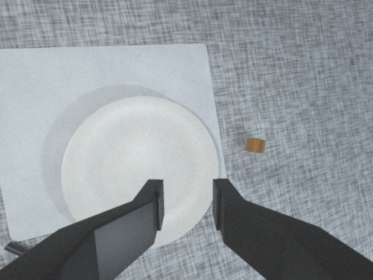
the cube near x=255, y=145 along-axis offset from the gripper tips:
21.5 cm.
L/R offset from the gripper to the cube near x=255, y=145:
Right 12.1 cm.
